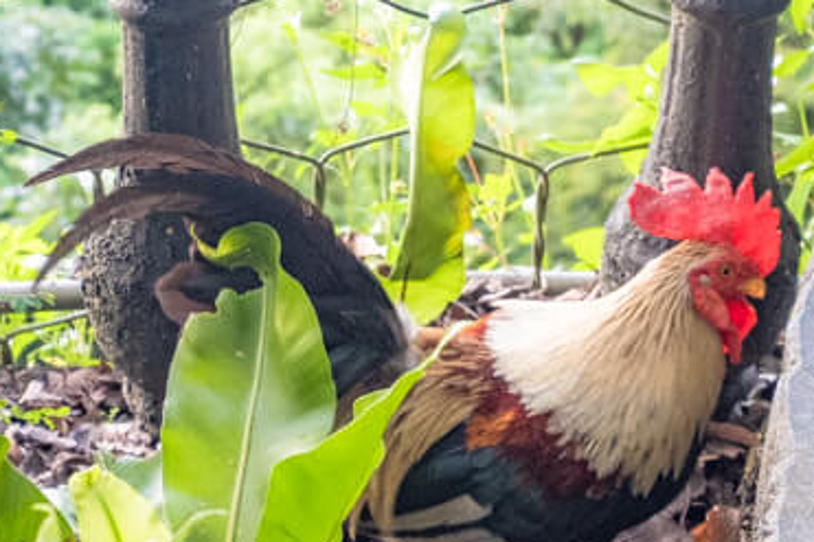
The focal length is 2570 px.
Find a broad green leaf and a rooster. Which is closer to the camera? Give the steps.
Broad green leaf: pixel (242, 400), depth ≈ 116.9 cm
Rooster: pixel (499, 378), depth ≈ 136.7 cm
Comparison: 116.9 < 136.7
Closer to the camera: broad green leaf
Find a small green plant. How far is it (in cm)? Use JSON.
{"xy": [183, 534], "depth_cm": 103.9}
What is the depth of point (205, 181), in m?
1.25
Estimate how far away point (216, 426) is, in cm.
116.4
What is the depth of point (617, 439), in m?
1.34
